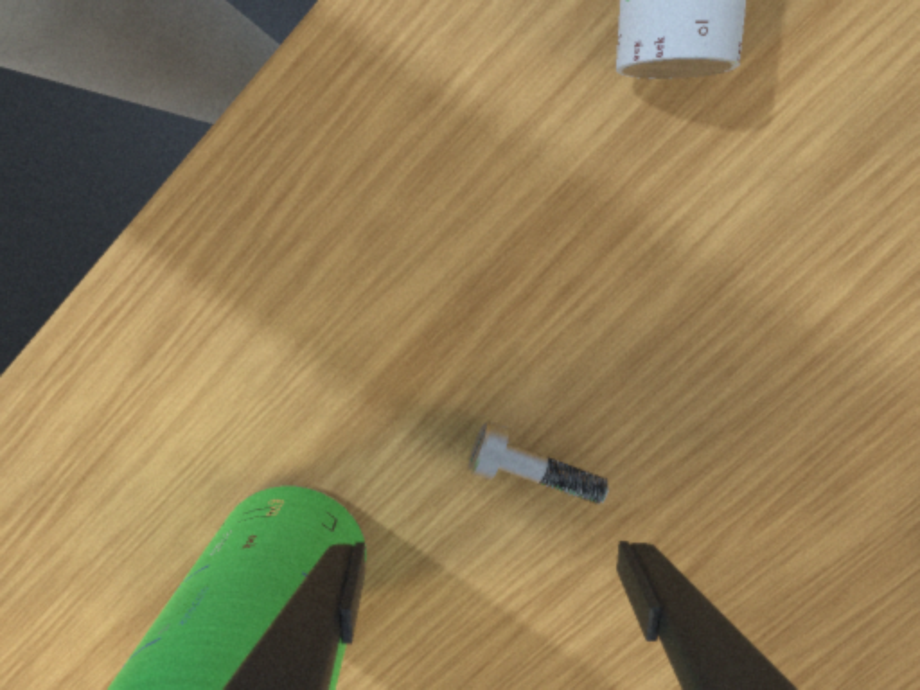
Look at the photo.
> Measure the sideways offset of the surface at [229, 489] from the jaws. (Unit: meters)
0.087 left
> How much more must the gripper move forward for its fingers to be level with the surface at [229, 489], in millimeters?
98
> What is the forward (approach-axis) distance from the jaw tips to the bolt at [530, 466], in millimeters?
82
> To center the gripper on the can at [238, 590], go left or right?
left
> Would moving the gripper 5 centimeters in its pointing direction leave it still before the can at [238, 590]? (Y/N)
N
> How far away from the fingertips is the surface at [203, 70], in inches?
15.0
